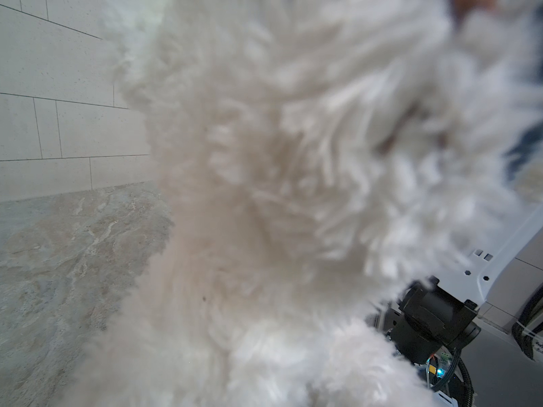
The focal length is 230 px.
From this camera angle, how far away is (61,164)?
504mm

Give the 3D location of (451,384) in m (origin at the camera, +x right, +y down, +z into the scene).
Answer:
(0.308, 0.292, 0.412)

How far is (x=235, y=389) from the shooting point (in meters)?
0.060

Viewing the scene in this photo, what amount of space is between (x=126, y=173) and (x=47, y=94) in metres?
0.250

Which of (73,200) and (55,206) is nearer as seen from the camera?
(55,206)

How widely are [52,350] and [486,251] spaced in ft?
1.886

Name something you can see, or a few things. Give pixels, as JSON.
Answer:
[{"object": "teddy bear", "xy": [285, 176]}]

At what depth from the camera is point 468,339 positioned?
0.363 meters

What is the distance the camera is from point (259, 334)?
68 millimetres

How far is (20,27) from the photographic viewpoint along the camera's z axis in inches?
15.07

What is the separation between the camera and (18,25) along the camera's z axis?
1.247ft

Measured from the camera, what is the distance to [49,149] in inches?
18.69

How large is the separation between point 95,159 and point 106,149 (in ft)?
0.120

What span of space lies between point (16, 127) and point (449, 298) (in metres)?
0.834

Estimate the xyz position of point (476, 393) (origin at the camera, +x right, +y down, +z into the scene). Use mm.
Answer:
(350, 306, 415)

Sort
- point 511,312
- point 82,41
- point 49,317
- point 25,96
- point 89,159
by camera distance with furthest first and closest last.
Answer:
point 511,312, point 89,159, point 82,41, point 25,96, point 49,317

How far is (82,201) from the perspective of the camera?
0.499 m

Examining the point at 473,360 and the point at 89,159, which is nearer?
the point at 473,360
